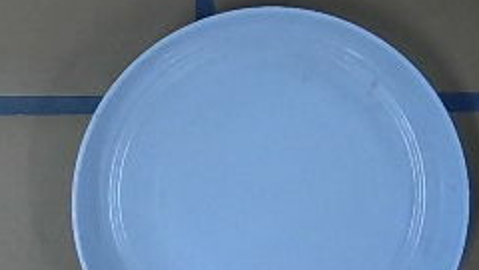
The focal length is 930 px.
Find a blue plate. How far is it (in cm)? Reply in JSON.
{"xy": [270, 179], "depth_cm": 49.1}
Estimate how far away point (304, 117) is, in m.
0.489
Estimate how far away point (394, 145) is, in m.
0.489
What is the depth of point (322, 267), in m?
0.493
